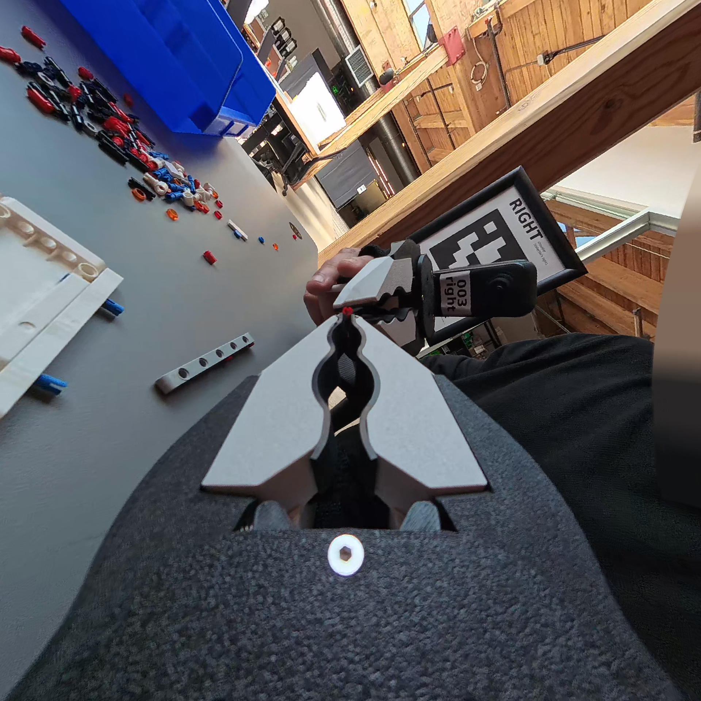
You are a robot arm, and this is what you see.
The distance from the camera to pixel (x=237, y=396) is 0.09 metres.
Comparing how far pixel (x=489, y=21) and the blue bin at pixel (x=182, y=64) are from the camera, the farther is pixel (x=489, y=21).
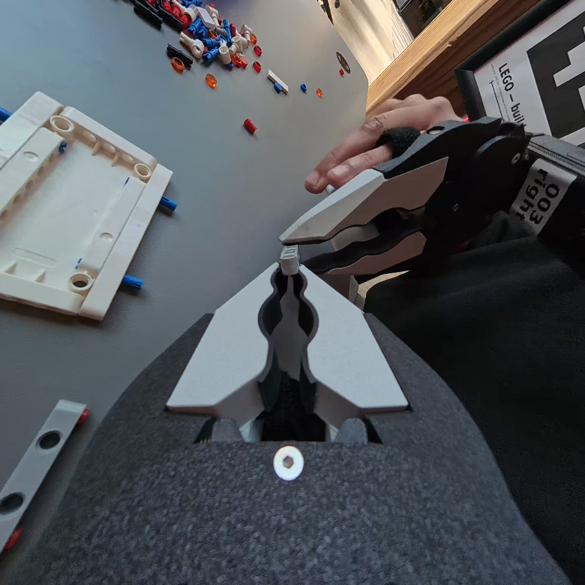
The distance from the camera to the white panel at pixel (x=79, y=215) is 0.11 metres.
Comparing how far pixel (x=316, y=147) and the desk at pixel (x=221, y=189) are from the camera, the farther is pixel (x=316, y=147).
